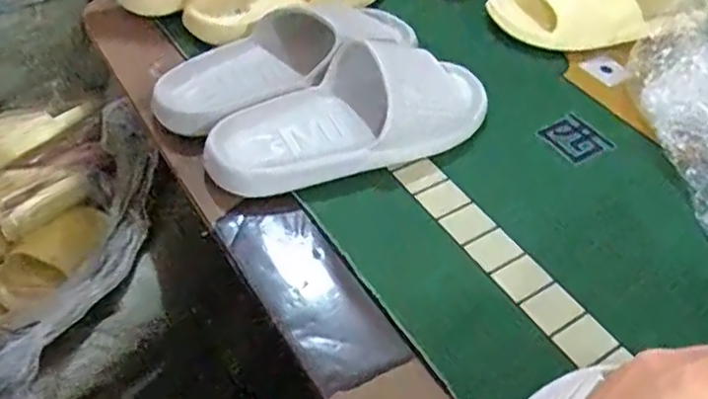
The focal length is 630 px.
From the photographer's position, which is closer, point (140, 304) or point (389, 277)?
point (389, 277)

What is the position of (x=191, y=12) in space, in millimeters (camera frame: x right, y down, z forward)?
(-169, -194, 650)

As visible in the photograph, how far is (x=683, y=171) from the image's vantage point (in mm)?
544

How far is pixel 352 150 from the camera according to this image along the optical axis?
20.34 inches

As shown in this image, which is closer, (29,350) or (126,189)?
(29,350)

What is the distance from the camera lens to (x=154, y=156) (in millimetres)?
659

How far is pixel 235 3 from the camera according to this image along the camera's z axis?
26.40 inches

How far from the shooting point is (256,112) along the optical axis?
53.9 centimetres

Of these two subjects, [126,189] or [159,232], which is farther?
[126,189]

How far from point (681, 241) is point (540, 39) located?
28.2 cm

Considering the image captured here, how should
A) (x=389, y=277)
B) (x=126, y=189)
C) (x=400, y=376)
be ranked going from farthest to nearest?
(x=126, y=189) → (x=389, y=277) → (x=400, y=376)

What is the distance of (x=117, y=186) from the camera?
69.0 cm

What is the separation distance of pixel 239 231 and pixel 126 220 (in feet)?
0.660

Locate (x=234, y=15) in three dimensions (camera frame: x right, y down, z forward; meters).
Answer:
(-0.129, -0.198, 0.672)

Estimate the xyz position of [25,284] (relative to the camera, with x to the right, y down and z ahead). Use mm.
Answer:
(-347, 90, 660)

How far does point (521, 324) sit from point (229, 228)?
0.745ft

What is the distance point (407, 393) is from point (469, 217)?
0.157 meters

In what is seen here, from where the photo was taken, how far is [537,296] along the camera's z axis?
1.485 feet

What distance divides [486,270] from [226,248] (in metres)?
0.196

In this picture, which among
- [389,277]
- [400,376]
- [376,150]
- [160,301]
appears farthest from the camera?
[160,301]

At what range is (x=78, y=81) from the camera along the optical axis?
796 mm

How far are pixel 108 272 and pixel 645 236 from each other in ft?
1.539

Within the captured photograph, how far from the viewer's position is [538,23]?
0.686 metres
